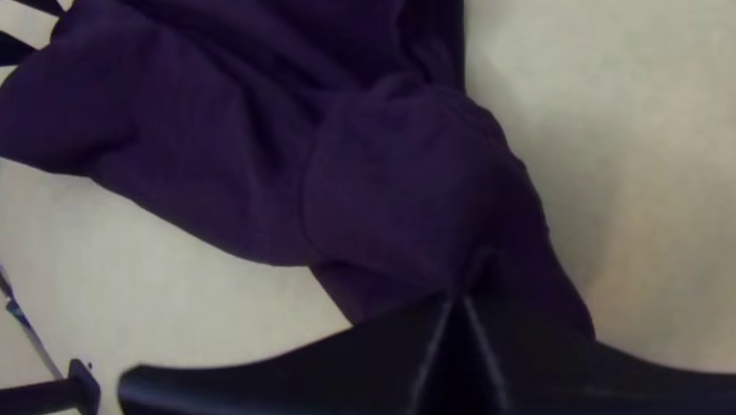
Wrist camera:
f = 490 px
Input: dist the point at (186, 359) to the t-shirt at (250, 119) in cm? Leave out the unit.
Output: 18.1
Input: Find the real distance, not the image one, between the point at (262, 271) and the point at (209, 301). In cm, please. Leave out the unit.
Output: 5.2
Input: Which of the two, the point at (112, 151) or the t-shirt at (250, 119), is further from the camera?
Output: point at (112, 151)
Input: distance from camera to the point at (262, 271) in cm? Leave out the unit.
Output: 30.0
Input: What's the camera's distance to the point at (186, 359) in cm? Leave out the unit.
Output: 32.3
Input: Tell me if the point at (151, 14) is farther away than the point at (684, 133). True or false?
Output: true
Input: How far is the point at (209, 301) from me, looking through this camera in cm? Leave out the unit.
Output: 31.7
